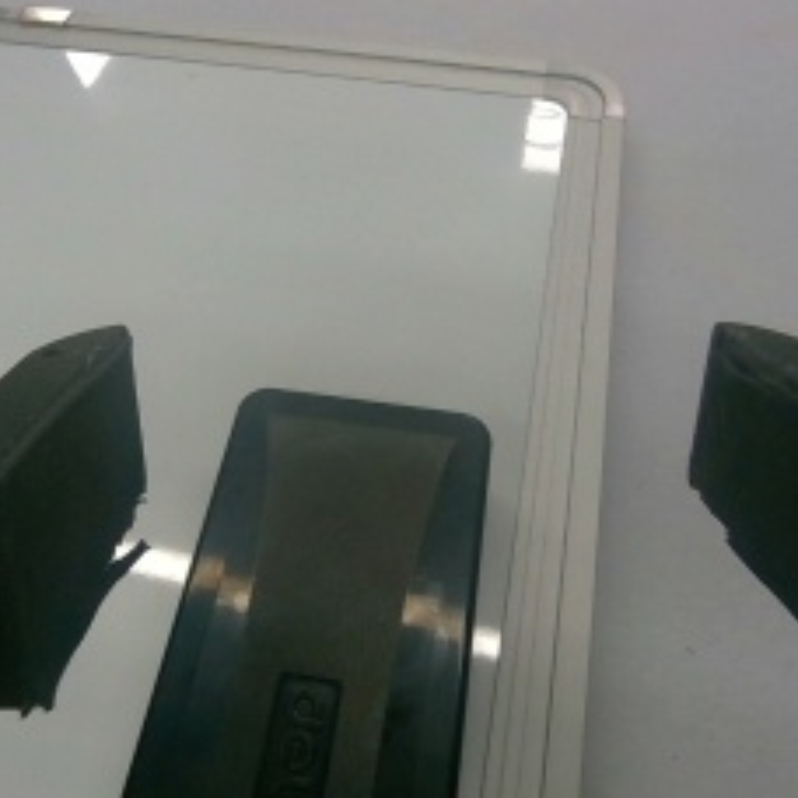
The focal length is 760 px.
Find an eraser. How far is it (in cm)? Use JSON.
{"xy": [334, 589], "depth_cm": 13.0}
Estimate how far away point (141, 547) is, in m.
0.166
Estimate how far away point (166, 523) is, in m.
0.170
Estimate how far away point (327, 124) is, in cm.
23.9
